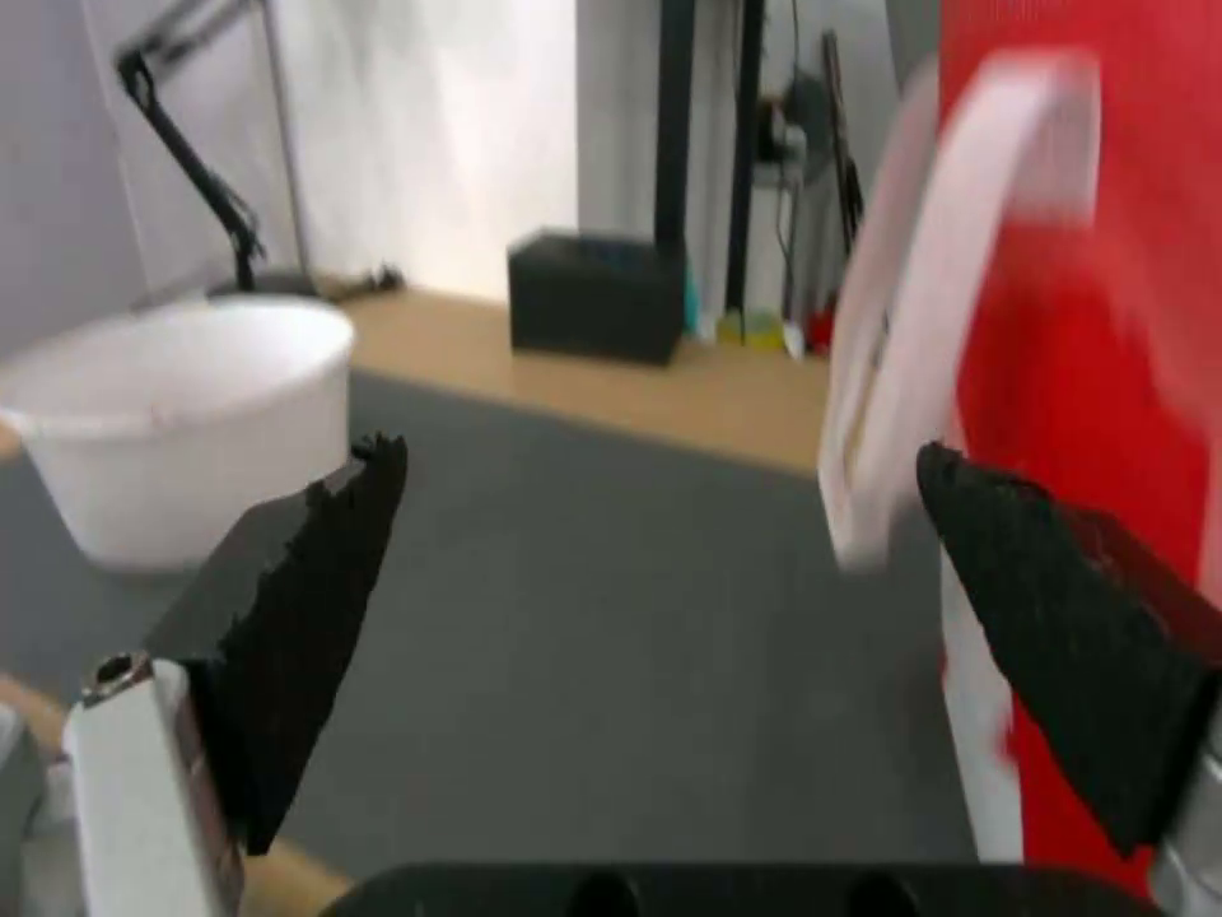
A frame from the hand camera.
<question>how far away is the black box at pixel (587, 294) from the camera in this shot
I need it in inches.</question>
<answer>29.3</answer>
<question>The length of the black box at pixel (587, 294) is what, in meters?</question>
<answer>0.216</answer>
